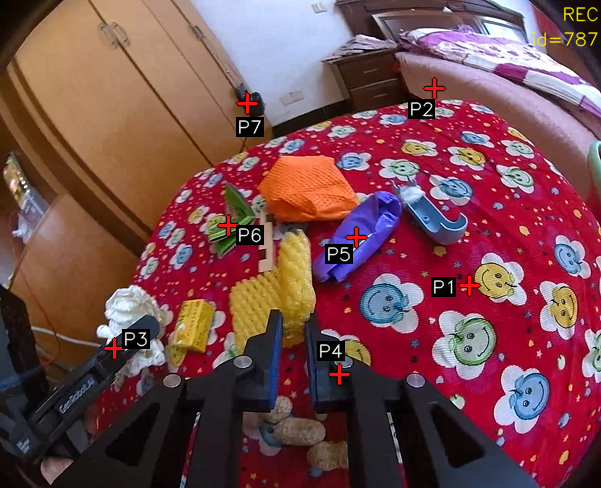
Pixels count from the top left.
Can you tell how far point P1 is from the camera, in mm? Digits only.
106

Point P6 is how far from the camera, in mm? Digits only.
239

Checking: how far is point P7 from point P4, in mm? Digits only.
1526

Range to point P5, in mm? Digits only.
141

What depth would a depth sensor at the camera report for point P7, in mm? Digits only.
1190

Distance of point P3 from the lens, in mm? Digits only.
112

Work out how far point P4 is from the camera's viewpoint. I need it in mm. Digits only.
72

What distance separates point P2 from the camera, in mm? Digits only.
787

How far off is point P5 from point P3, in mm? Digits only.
179

